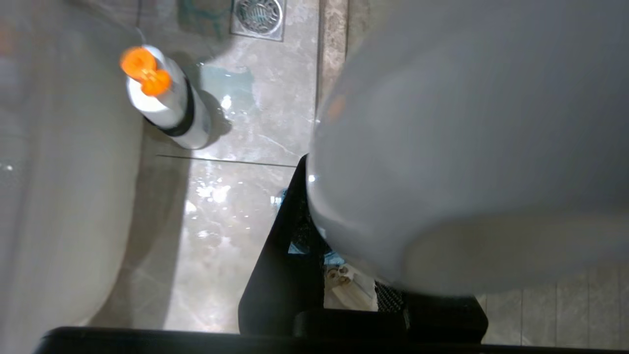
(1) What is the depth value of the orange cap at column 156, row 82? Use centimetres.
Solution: 30.2 centimetres
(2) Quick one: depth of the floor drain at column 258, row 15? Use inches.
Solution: 24.3 inches
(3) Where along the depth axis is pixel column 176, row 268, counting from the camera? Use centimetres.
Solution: 55.1 centimetres
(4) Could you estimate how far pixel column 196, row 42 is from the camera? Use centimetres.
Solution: 58.9 centimetres
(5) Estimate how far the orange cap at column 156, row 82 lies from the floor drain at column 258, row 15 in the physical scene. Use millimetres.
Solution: 390 millimetres
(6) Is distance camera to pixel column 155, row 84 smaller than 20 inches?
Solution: Yes
